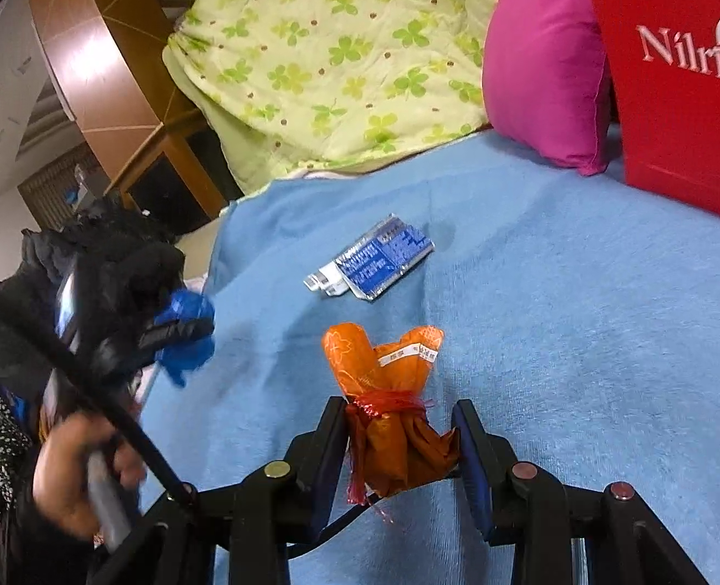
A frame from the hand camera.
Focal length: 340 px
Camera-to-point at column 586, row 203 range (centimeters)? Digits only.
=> 29.3
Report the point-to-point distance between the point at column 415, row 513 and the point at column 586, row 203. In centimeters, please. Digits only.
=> 33.5
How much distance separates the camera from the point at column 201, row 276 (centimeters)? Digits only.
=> 79.5
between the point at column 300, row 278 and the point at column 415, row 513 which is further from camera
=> point at column 300, row 278
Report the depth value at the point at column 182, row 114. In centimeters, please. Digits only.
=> 91.3
